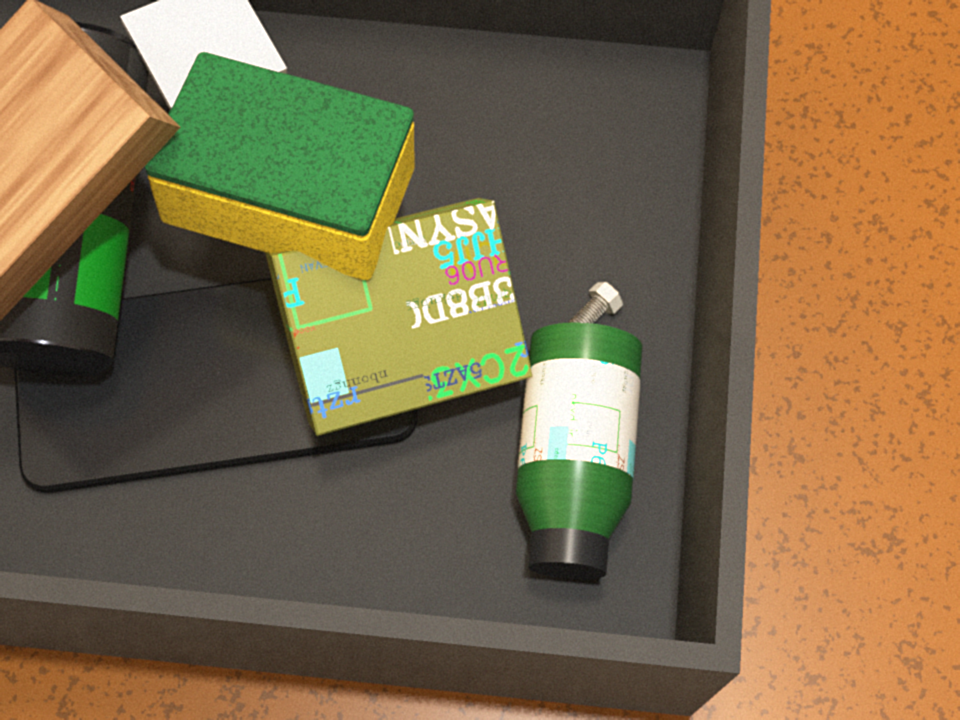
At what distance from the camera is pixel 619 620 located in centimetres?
60.7

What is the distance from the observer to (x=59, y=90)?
0.52 metres

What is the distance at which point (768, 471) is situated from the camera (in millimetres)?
630

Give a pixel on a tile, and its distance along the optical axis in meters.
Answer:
(193, 32), 0.622 meters

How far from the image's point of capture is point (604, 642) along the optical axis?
0.49m

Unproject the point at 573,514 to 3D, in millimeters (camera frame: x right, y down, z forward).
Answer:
(35, 58, 580)

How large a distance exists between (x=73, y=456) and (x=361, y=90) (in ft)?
0.67

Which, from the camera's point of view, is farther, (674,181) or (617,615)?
(674,181)

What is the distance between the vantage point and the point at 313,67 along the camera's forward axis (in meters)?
0.69

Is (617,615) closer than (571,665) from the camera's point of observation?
No

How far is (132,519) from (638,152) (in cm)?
26.5

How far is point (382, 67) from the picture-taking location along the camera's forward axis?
2.257ft

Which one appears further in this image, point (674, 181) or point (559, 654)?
point (674, 181)

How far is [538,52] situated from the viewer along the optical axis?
2.266 feet

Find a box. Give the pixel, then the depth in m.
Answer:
[404,319], 0.590 m

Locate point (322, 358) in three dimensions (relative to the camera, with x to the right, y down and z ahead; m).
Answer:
(-0.060, -0.001, 0.585)

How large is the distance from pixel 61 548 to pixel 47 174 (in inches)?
6.59

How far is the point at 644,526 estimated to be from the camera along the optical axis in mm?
619

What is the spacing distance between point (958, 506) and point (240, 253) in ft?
1.03
